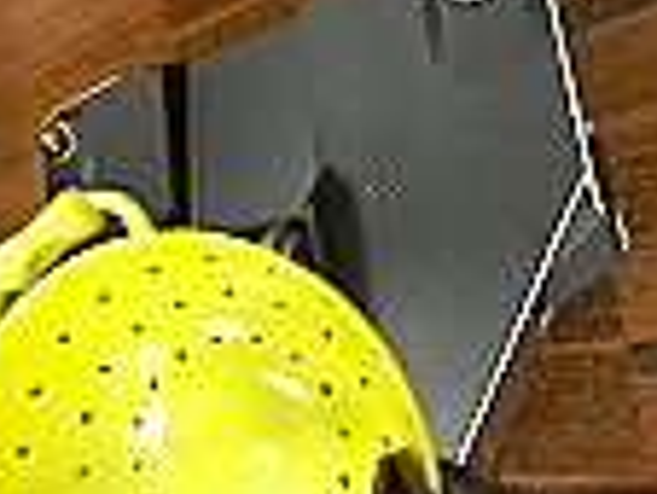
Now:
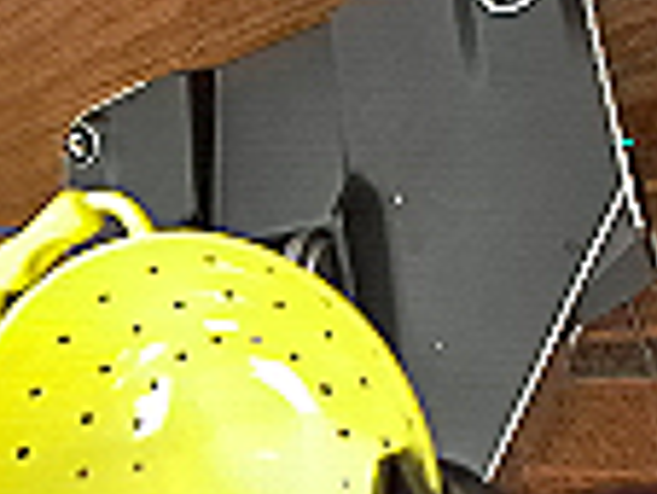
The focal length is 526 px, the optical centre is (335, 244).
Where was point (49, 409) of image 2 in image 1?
moved
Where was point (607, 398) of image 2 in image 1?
hidden
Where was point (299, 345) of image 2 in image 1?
moved
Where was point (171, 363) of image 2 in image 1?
moved
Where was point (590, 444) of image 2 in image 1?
hidden
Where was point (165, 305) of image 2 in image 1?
moved
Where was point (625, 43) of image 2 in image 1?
out of view
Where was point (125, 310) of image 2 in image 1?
moved
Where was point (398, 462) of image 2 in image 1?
on the gripper
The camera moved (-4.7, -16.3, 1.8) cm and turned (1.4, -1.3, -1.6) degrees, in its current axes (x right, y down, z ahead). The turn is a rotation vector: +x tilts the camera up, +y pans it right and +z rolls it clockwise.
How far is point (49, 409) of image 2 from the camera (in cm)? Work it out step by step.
In image 1: it moved, so can't triangulate
Estimated depth: about 13.2 cm
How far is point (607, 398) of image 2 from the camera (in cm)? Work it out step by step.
In image 1: hidden, so can't triangulate
Estimated depth: about 65.4 cm
